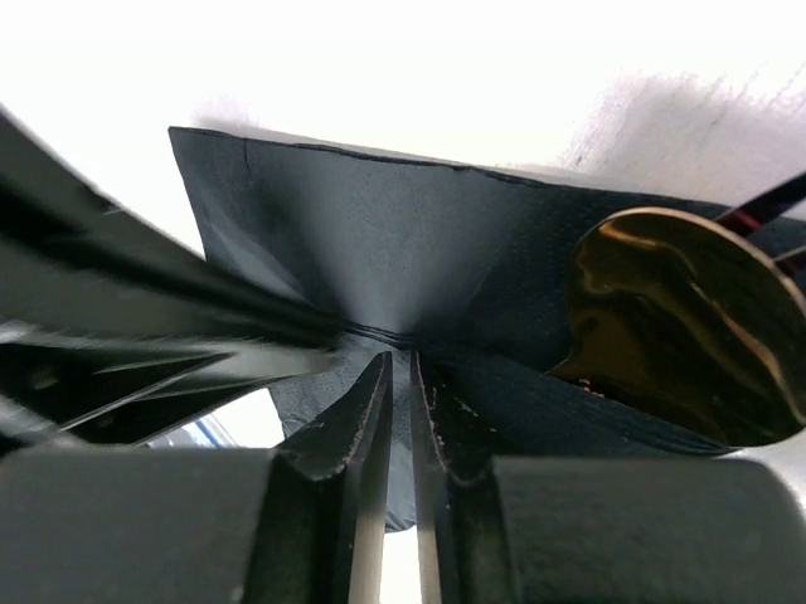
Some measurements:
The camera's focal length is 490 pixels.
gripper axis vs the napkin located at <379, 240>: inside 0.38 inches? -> no
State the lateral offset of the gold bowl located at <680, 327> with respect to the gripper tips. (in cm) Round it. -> From here, 6 centimeters to the right.
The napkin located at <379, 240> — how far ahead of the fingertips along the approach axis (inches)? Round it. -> 1 inch along the approach axis.
